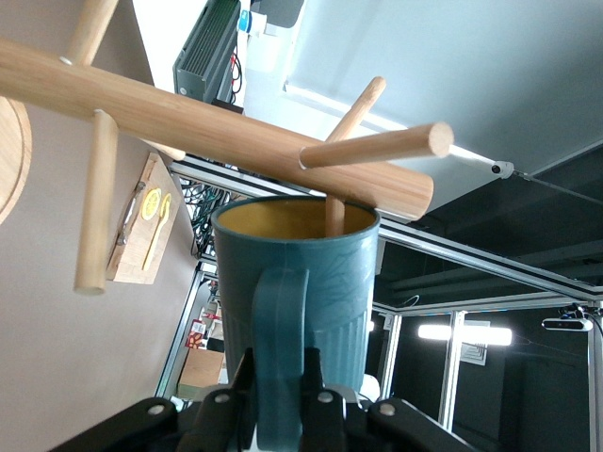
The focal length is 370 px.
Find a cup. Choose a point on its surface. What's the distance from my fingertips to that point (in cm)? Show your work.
Where the fingertips would meet: at (281, 368), depth ≈ 16.4 cm
Cup: at (296, 284), depth ≈ 12.8 cm
Forward = object depth - fingertip depth = 12.8 - 16.4 = -3.6 cm
Right of the fingertips ≈ 0.7 cm
Down from the fingertips ≈ -4.3 cm
Straight-line distance = √(forward² + right² + down²) = √((-3.6)² + 0.7² + (-4.3)²) = 5.7 cm
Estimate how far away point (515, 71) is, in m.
2.530
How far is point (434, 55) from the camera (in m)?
2.500
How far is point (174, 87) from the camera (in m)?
0.688
